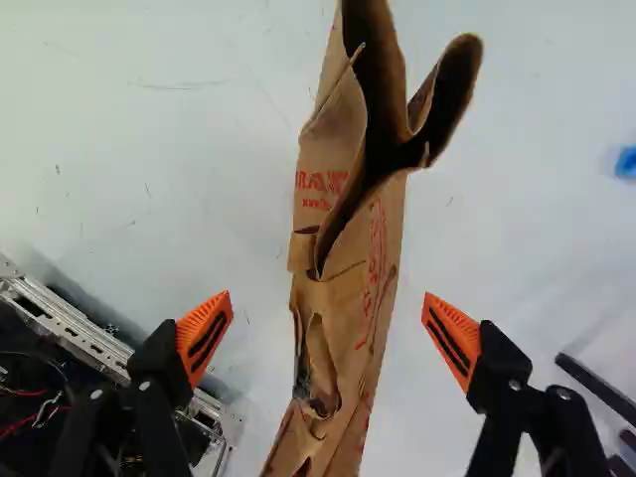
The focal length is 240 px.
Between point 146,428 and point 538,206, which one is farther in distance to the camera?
point 538,206

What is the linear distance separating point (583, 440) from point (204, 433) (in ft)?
1.906

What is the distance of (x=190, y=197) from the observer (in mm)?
419

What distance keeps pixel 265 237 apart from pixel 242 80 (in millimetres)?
254

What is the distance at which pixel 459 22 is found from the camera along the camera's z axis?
0.346 meters

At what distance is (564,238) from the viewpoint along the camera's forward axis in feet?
1.494

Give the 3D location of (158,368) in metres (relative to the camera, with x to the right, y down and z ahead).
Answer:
(-0.079, 0.056, 0.109)

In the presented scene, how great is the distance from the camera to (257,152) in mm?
399

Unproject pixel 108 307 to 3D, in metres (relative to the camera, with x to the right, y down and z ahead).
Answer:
(-0.450, 0.121, 0.477)

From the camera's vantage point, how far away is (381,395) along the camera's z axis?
569mm

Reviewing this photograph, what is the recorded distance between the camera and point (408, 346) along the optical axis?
1.727 feet

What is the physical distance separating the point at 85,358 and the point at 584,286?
38.84 inches

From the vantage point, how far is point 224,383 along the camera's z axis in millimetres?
543

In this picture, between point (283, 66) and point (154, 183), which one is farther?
point (154, 183)

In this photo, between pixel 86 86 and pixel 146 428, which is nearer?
pixel 146 428

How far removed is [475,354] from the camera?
0.118m

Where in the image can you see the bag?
(348, 247)

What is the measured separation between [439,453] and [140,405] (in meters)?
0.832
